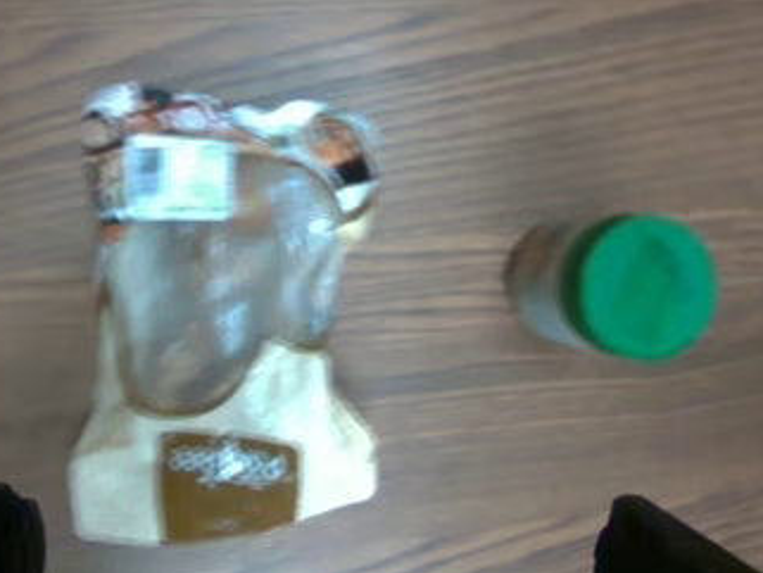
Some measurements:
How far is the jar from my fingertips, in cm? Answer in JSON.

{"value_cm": 28.3}

